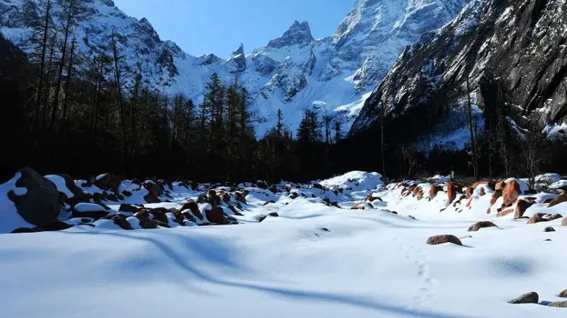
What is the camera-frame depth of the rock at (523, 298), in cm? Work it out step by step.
Opposite edges: (507, 302), (538, 301)
Actual size across the line of sight: about 24.8 cm
Apparent size = sqrt((538 - 507)^2 + (302 - 301)^2) = 31 px
Focal length: about 400 px
Distance from the camera = focal length * actual size / apparent size = 400 * 24.8 / 31 = 320.0 cm
